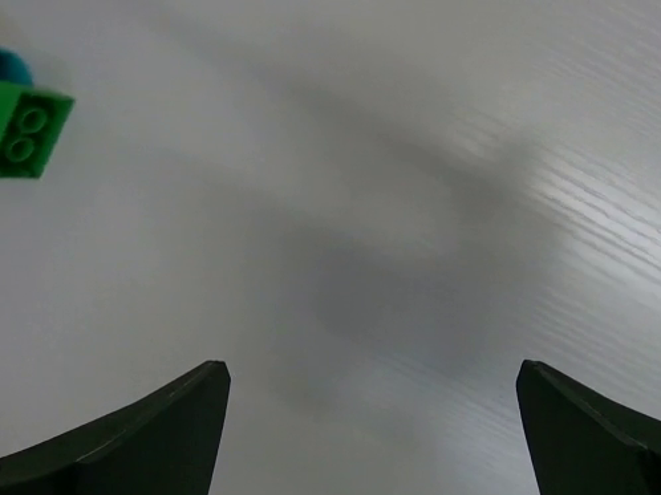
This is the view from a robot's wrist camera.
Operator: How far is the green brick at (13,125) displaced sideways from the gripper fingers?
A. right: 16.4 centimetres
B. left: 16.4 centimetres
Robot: B.
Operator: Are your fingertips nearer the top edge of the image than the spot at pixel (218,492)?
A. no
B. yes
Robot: B.
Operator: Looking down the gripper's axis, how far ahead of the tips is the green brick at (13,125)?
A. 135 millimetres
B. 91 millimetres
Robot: A.
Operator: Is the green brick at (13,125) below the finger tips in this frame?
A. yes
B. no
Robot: B.
